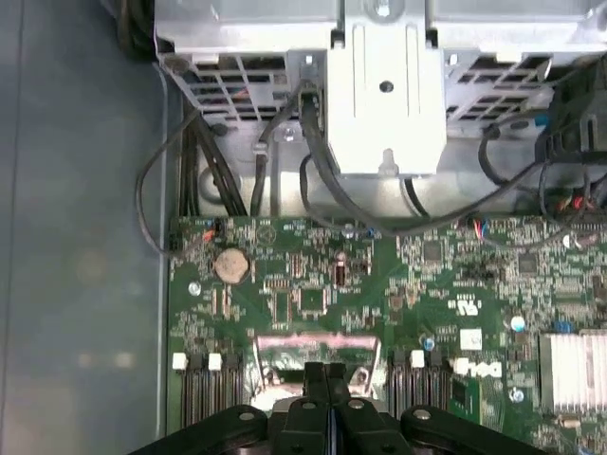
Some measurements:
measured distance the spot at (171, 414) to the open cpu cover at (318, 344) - 3.9 inches
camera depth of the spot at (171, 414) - 8.9 inches
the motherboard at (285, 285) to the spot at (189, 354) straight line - 2.7 inches
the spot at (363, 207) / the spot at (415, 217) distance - 1.3 inches
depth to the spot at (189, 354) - 8.5 inches
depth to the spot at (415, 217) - 9.1 inches
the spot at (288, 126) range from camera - 9.7 inches
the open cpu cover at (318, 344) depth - 8.9 inches
